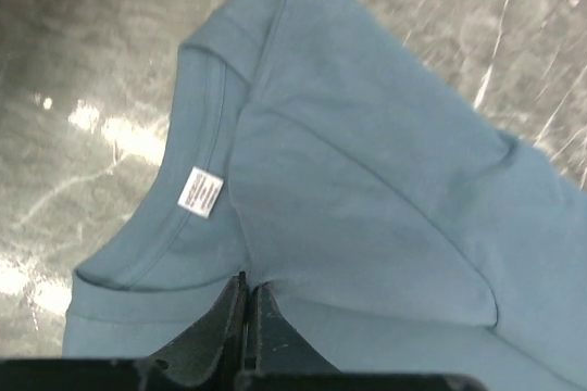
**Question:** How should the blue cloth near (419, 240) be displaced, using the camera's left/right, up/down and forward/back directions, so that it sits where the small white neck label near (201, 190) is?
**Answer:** Left: 14.1 cm, then up: 3.0 cm, then back: 2.9 cm.

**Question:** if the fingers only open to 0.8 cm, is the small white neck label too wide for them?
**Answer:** Yep.

